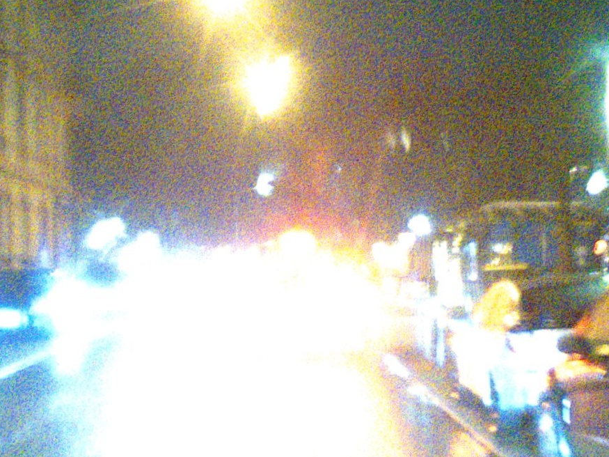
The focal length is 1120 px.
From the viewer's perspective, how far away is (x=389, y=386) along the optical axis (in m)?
14.5

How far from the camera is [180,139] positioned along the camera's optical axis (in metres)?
61.9

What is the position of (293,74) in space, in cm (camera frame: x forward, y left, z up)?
(6409, 63, 829)

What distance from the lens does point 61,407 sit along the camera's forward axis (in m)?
12.0

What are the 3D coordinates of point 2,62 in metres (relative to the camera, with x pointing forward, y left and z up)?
(37.80, 10.10, 5.28)

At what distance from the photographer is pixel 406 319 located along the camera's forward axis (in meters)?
21.1

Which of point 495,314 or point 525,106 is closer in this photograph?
point 495,314

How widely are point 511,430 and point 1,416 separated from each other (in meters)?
5.20

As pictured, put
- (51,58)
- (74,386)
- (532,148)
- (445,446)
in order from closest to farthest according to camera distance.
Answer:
(445,446)
(74,386)
(532,148)
(51,58)

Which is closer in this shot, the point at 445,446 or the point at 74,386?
the point at 445,446

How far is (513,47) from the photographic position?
34090 millimetres

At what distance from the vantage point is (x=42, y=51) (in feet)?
147

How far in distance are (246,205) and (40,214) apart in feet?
59.7

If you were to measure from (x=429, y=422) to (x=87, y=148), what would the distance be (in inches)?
1715

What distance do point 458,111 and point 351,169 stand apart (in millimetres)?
17914

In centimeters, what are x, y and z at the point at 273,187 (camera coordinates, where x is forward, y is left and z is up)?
(6100, 166, 213)

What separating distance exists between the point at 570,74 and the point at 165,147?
3413cm

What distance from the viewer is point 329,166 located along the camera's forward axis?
206 ft

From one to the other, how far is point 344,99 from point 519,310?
175ft

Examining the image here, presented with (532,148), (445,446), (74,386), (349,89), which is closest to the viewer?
(445,446)

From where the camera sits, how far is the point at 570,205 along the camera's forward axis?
32.1 meters

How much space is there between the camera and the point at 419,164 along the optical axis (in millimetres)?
46046
